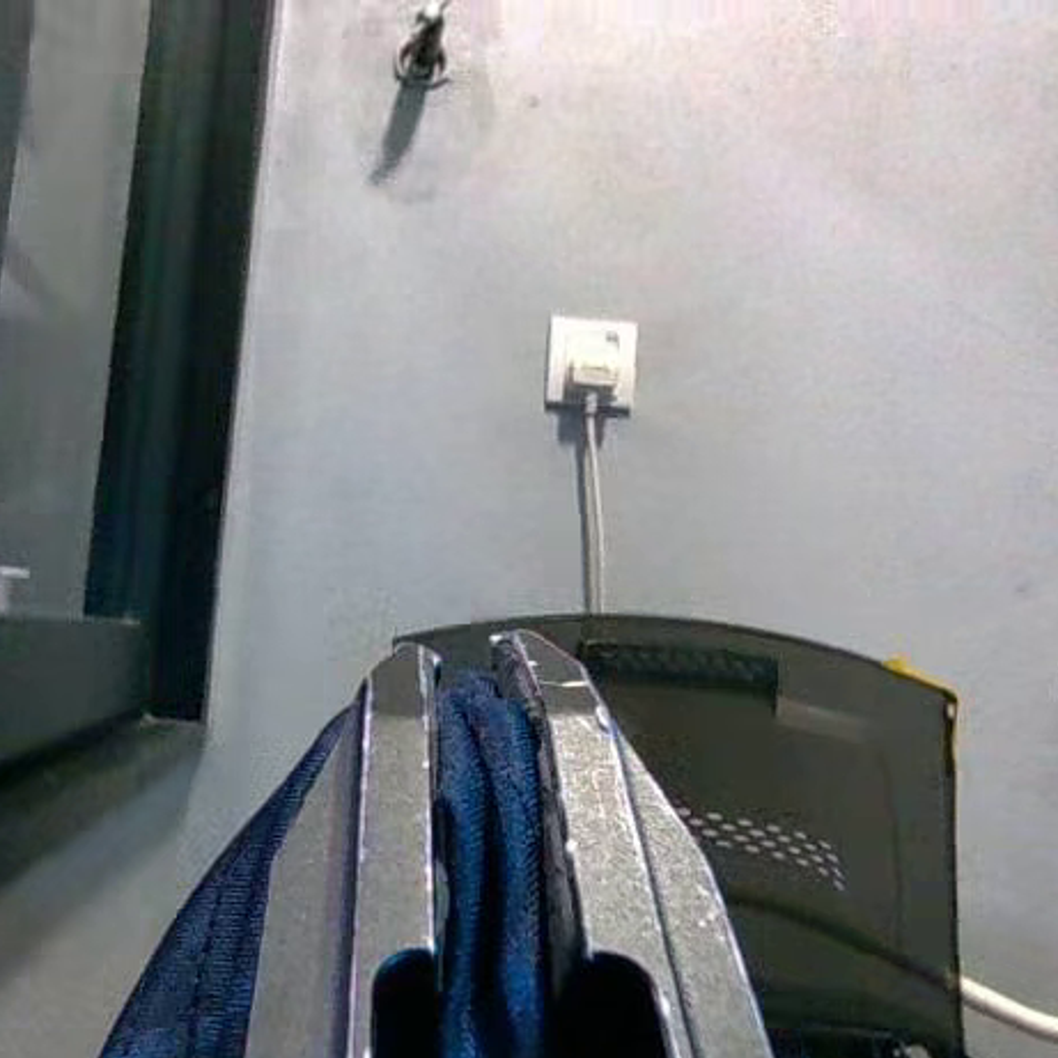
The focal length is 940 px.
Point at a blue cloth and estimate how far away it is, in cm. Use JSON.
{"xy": [483, 873], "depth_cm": 7.8}
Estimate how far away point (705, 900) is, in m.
0.073
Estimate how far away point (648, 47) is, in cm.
98.7
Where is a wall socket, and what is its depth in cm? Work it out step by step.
Position in the image: (593, 361)
Endpoints: (547, 361), (636, 369)
Apparent span = √((636 - 547)² + (369 - 361)²) = 89 px
Physical span ≈ 8.7 cm
Distance from the camera = focal length · physical span / apparent span = 940 · 8.7 / 89 = 91.9 cm
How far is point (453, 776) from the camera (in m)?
0.084
